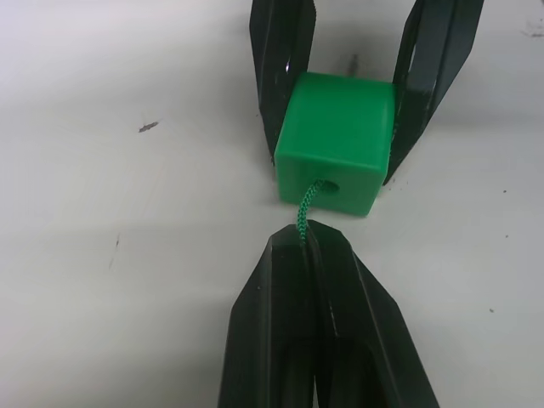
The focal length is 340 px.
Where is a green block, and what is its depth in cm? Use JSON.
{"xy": [337, 131], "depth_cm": 8.7}
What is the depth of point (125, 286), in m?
0.096
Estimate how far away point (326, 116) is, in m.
0.089
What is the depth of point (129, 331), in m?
0.090
